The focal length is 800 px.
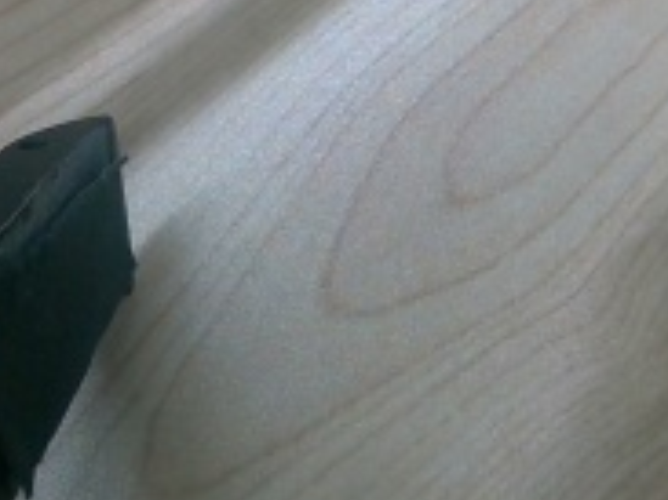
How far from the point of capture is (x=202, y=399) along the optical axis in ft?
0.323

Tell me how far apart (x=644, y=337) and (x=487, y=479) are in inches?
1.05

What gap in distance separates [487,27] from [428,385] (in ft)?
0.174

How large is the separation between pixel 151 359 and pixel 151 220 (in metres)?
0.018

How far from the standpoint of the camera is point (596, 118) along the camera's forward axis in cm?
10.8

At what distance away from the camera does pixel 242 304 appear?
102 mm

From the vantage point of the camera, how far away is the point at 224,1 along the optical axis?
0.385ft

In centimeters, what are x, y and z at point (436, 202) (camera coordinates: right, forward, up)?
(1.4, 10.5, 0.6)

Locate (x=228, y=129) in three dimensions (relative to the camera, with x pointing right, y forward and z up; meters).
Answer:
(-0.015, 0.110, 0.017)

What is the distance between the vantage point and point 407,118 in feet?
0.359

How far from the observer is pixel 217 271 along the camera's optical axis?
0.104 meters

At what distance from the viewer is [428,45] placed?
0.113 m

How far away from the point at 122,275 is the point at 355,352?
0.030 metres

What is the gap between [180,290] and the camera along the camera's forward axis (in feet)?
0.338

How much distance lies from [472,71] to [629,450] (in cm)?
5.5

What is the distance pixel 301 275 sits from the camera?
103 millimetres

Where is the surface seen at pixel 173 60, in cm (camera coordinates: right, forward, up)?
(-2.3, 11.4, 2.8)

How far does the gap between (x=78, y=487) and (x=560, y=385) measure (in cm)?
5.8
